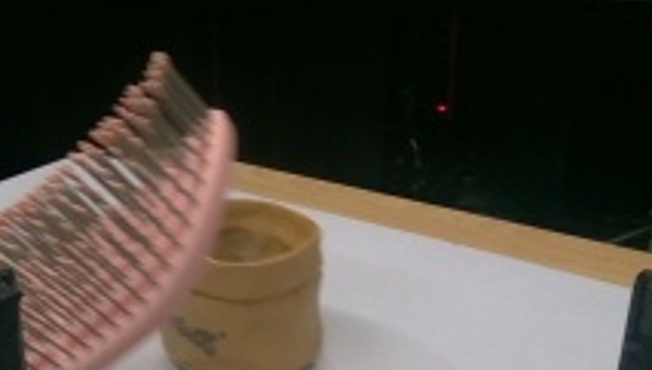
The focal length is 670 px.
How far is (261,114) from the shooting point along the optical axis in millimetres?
1710

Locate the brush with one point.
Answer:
(105, 240)

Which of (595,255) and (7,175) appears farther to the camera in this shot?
(7,175)

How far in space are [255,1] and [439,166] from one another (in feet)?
3.325

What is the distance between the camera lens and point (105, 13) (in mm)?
1422

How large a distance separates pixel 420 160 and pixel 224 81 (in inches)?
29.49

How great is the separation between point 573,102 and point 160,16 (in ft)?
3.278

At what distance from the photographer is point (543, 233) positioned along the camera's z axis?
1.735 feet

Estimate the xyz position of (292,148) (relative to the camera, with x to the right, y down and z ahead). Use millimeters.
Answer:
(-93, -94, 1777)

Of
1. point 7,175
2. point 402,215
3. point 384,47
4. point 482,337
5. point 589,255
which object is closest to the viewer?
point 482,337

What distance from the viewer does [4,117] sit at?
4.153ft

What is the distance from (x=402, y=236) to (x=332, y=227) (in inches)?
2.09

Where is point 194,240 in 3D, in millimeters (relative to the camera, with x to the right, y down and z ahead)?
(-33, 14, 165)

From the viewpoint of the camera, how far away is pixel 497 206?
199.5 cm

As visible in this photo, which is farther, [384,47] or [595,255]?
[384,47]

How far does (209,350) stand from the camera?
12.02 inches

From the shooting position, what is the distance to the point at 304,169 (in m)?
1.789

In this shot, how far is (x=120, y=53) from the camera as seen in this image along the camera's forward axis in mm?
1473

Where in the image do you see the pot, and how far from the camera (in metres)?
(255, 301), 0.290 metres
